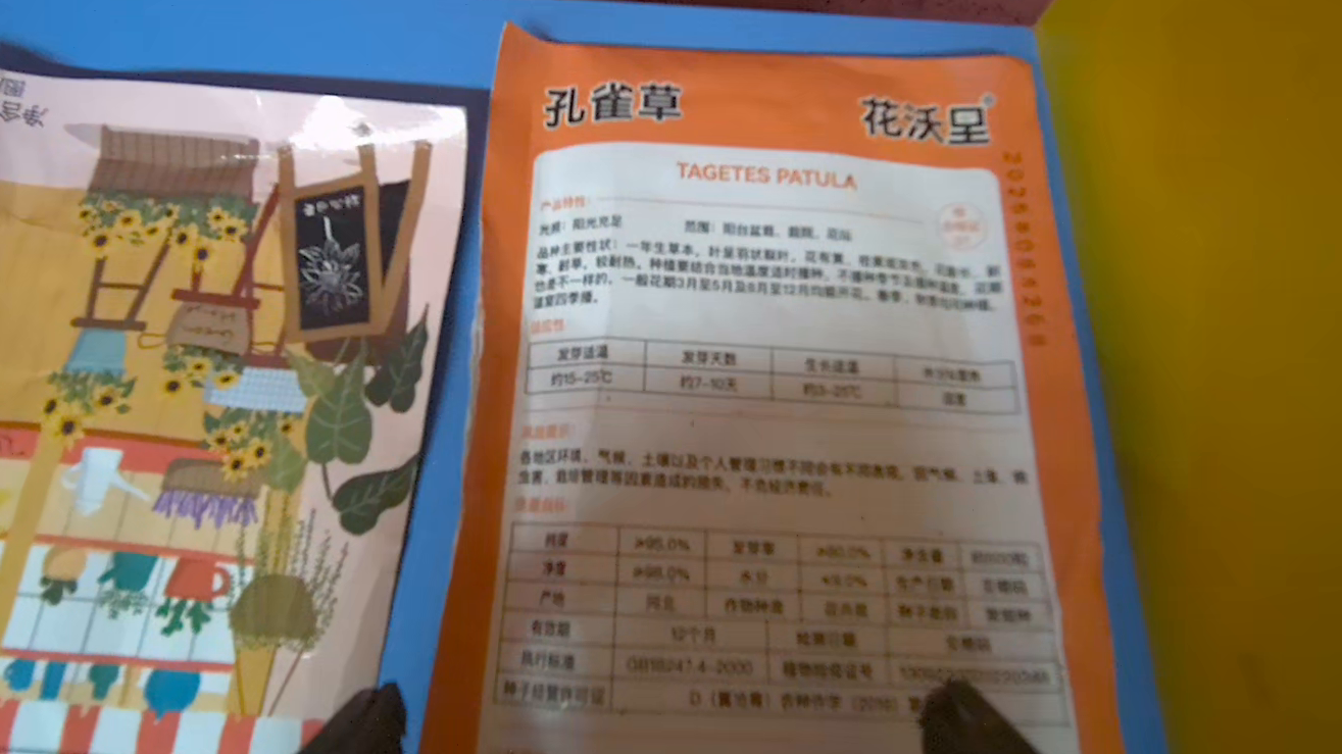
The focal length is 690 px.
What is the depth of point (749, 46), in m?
0.149
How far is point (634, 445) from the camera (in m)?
0.118
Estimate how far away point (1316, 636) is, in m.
0.091
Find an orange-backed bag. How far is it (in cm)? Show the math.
Location: (784, 505)
Endpoints: (467, 495), (1098, 532)
Span in the image = √((1098 - 467)² + (532 - 495)²) = 632 px
Actual span ≈ 10.7 cm
Distance = focal length × actual span / span in the image = 690 × 10.7 / 632 = 11.7 cm
